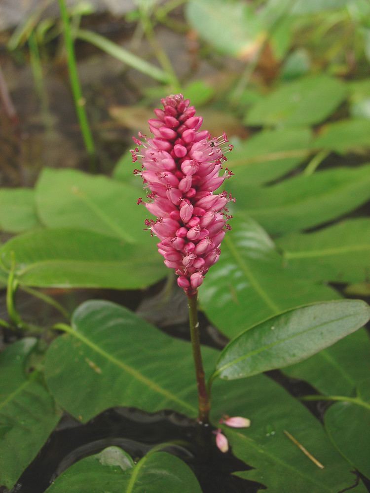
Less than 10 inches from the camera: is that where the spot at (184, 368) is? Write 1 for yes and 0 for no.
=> 1
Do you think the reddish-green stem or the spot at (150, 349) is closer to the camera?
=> the reddish-green stem
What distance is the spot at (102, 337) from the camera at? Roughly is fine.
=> 6 inches
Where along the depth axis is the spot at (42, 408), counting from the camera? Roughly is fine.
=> 6 inches
